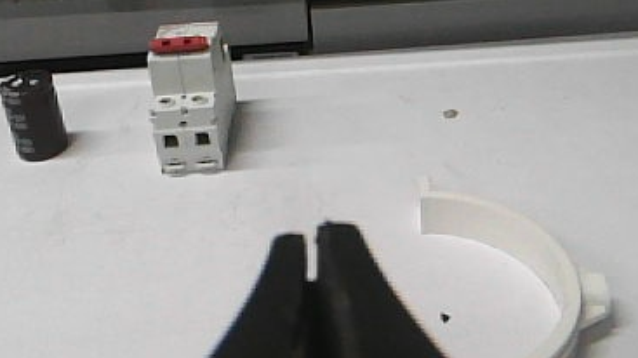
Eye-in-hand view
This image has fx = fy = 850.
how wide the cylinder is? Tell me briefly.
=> 3cm or so.
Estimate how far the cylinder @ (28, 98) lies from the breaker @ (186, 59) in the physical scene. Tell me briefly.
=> Best guess: 10cm.
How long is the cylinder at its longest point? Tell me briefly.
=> Approximately 5cm.
